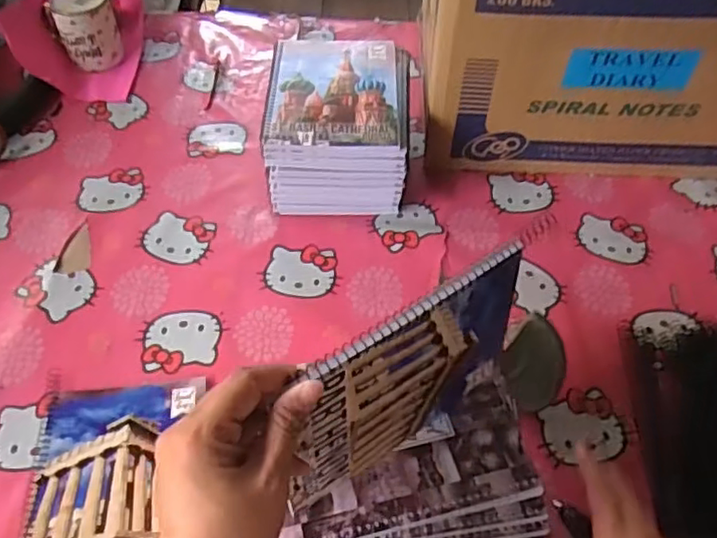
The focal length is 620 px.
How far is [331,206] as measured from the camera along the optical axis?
74.9 centimetres

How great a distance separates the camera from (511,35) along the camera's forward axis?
0.64 m

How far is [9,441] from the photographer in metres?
0.58

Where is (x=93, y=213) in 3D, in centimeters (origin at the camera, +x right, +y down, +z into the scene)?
(-32.0, -6.7, 75.2)

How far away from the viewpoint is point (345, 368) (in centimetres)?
35.7

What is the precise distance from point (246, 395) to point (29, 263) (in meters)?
0.50

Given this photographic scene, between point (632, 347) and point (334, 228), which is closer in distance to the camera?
point (632, 347)

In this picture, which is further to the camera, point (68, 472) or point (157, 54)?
point (157, 54)

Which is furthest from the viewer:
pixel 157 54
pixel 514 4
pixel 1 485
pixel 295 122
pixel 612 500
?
pixel 157 54

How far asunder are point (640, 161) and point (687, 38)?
178 millimetres

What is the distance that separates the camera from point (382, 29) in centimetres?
98.6

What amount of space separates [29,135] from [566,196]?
702mm

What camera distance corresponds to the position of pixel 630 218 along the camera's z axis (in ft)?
2.47

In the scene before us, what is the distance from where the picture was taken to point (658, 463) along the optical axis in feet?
1.89

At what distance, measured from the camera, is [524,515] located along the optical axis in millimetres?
452

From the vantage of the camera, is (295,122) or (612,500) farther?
(295,122)

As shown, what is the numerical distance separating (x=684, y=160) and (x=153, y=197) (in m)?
0.66

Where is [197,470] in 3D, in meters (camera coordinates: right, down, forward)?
(-0.077, 0.097, 0.300)

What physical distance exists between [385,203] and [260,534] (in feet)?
1.61

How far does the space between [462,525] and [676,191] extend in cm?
54.7

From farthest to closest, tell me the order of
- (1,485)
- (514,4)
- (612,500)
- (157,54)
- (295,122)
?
(157,54)
(295,122)
(514,4)
(1,485)
(612,500)

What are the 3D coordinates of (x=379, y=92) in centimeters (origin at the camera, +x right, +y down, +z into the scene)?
(2.4, -20.4, 72.0)

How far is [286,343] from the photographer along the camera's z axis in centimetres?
65.1
